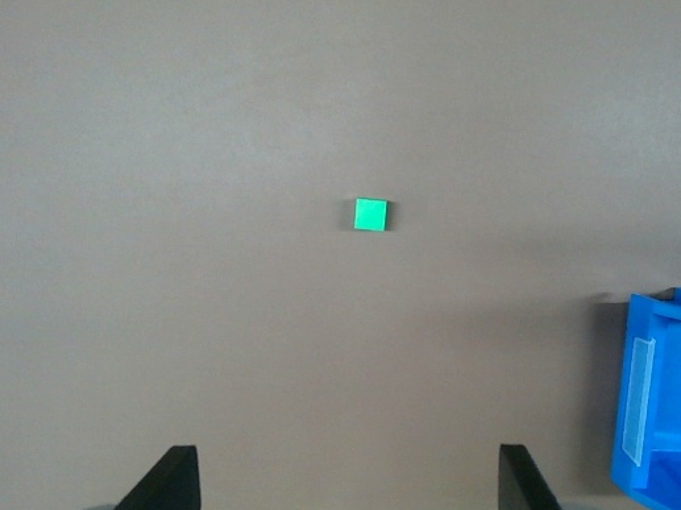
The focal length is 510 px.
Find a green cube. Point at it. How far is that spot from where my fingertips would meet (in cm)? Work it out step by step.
Where the fingertips would meet: at (349, 479), depth ≈ 16.4 cm
Green cube: at (370, 211), depth ≈ 60.4 cm
Forward = object depth − fingertip depth = 60.4 − 16.4 = 44.0 cm
Right of the fingertips ≈ -0.3 cm
Down from the fingertips ≈ -15.0 cm
Straight-line distance = √(forward² + right² + down²) = √(44.0² + (-0.3)² + (-15.0)²) = 46.5 cm
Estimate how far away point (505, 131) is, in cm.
59.8
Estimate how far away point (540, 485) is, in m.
0.13
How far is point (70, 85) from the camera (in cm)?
61.0
